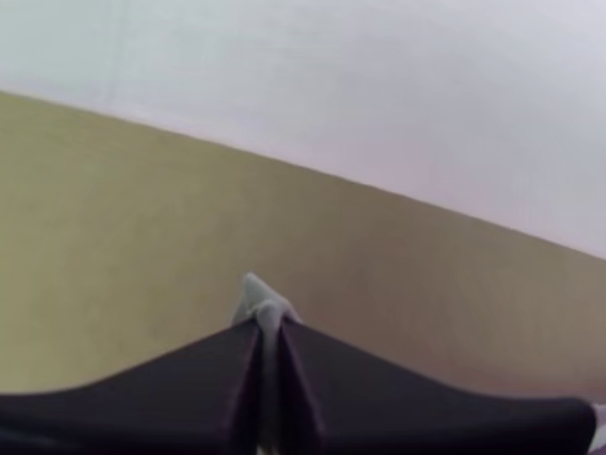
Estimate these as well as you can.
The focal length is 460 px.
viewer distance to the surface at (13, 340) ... 17.1 centimetres
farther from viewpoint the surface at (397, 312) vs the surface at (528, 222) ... The surface at (528, 222)
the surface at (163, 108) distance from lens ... 28.2 centimetres
